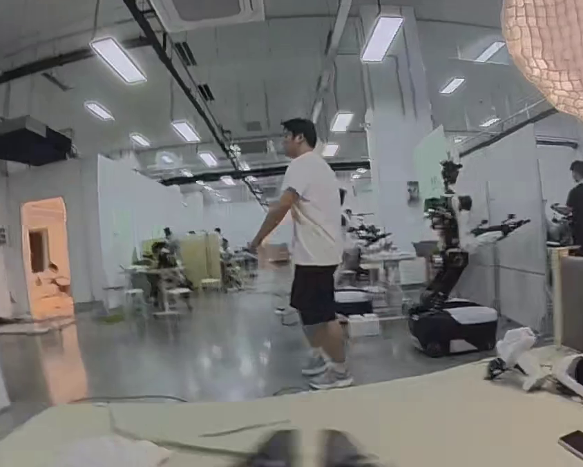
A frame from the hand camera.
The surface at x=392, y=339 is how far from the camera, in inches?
~135.7 in.

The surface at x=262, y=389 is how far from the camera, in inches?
~101.0 in.

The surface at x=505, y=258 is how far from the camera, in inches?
~134.5 in.

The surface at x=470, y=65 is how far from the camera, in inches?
~292.4 in.

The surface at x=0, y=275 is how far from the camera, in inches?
~239.3 in.

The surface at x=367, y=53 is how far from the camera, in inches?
~191.4 in.

